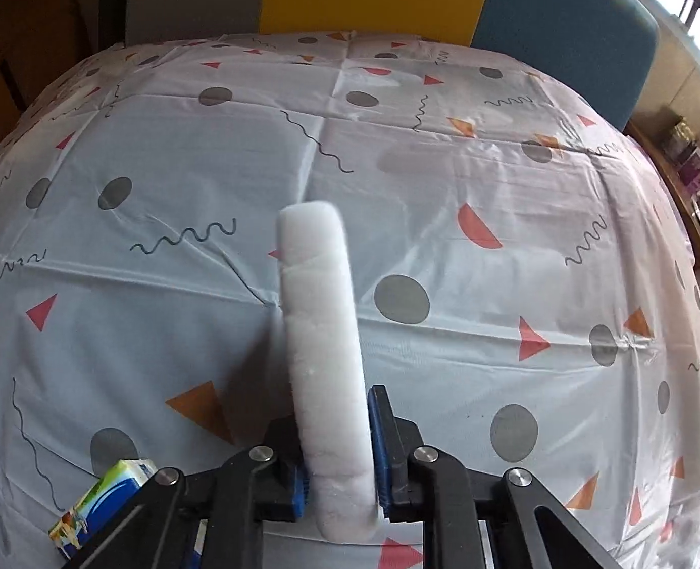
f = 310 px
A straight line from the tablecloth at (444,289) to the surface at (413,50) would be 38.9 centimetres long.
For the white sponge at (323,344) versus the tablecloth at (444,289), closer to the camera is the white sponge.
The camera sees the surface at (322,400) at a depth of 7.6 centimetres.
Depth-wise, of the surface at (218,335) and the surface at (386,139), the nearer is the surface at (218,335).
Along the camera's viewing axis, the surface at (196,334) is 13.5 centimetres out.
